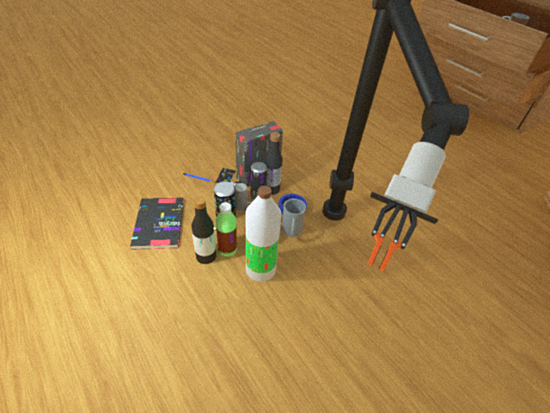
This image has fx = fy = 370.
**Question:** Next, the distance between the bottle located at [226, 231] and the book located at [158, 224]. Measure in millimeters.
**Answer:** 266mm

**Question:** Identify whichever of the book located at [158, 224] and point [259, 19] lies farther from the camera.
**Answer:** Point [259, 19]

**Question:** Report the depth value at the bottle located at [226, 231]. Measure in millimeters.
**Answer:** 1034mm

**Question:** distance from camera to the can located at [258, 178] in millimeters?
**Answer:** 1211mm

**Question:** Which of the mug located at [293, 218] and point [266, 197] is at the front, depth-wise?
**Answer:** Point [266, 197]

